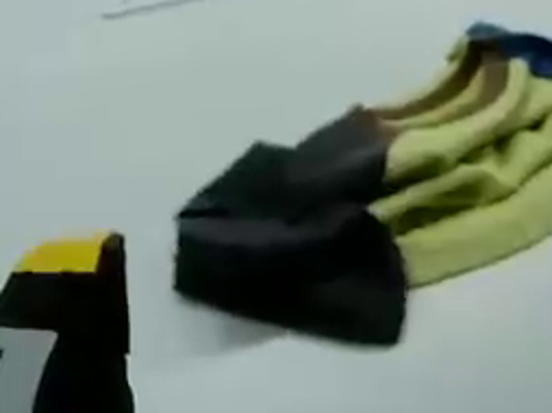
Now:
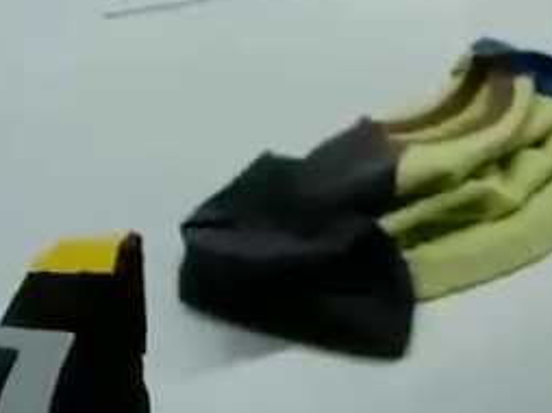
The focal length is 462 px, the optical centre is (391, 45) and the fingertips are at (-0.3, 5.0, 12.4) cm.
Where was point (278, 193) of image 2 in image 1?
[268, 182]
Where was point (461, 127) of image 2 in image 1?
[456, 111]
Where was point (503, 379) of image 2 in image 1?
[497, 366]
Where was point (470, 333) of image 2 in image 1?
[465, 320]
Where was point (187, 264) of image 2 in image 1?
[182, 252]
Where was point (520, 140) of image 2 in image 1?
[516, 122]
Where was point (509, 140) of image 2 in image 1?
[503, 123]
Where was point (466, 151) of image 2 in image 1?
[459, 134]
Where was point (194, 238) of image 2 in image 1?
[188, 227]
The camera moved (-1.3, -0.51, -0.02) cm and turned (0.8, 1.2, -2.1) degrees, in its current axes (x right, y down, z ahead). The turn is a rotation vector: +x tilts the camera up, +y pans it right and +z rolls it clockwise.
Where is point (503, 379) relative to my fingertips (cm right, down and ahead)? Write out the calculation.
In image 1: (497, 366)
Lens distortion: too large to triangulate
Depth ≈ 17.9 cm
Right of the camera ≈ 5.5 cm
Down from the camera ≈ 16.4 cm
Offset = (right, down, depth) - fingertips = (5.5, 16.4, 17.9) - (-0.3, 5.0, 12.4) = (5.8, 11.4, 5.5) cm
Would closing now pinch that exact spot? no
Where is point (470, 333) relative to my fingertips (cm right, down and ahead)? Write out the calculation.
In image 1: (465, 320)
Lens distortion: too large to triangulate
Depth ≈ 20.3 cm
Right of the camera ≈ 4.1 cm
Down from the camera ≈ 14.9 cm
Offset = (right, down, depth) - fingertips = (4.1, 14.9, 20.3) - (-0.3, 5.0, 12.4) = (4.4, 9.9, 7.9) cm
Would closing now pinch that exact spot? no
